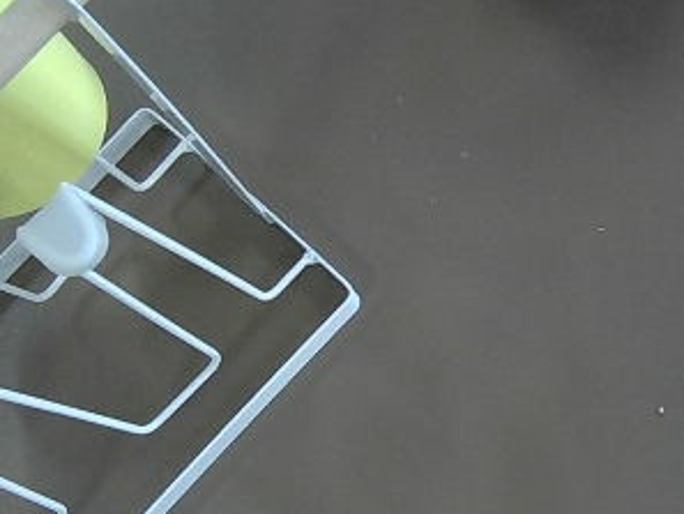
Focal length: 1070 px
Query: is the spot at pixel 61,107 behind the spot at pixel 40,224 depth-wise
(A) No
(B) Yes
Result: (B)
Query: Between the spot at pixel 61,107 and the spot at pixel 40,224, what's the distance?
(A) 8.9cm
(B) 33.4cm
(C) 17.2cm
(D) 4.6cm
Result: (A)
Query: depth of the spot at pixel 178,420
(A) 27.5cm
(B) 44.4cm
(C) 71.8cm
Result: (B)
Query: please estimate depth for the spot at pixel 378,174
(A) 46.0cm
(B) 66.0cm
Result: (A)
